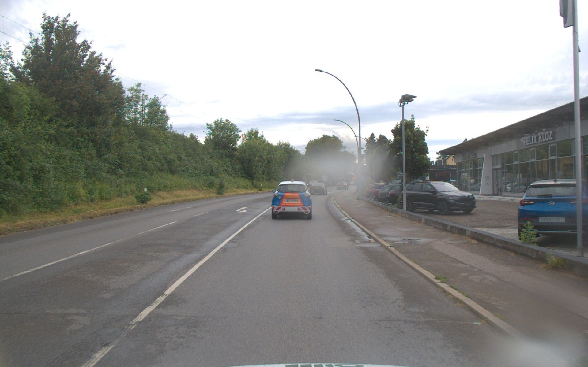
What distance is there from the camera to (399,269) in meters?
8.71

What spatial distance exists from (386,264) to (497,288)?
2624 millimetres

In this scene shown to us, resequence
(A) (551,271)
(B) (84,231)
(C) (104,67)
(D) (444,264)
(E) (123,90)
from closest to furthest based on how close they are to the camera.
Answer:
1. (A) (551,271)
2. (D) (444,264)
3. (B) (84,231)
4. (C) (104,67)
5. (E) (123,90)

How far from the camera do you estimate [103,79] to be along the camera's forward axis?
96.0ft

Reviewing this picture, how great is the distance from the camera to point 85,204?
931 inches

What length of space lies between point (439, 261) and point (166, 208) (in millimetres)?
20161

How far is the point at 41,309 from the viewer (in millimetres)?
5845

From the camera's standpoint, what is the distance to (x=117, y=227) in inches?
630

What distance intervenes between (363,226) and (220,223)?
4.99 m

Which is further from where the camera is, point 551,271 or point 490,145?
point 490,145

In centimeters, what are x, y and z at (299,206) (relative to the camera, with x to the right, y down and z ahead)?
(4, 101, 1990)

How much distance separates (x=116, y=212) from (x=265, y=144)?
5483 cm

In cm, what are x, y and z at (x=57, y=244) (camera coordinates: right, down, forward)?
(-584, 147, 1198)

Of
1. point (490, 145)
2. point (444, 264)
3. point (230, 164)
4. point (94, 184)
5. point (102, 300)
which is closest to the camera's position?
point (102, 300)

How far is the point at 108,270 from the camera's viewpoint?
8307 millimetres

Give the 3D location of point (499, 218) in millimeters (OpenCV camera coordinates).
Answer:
(8491, 1532, 20880)

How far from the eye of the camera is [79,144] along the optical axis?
1064 inches

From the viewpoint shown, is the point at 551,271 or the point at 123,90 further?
the point at 123,90

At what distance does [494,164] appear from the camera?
45.1 m

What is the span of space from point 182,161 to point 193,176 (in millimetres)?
2250

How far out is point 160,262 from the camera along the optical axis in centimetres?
914

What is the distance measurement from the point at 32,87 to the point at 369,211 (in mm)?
18107

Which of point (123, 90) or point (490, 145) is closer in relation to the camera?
point (123, 90)
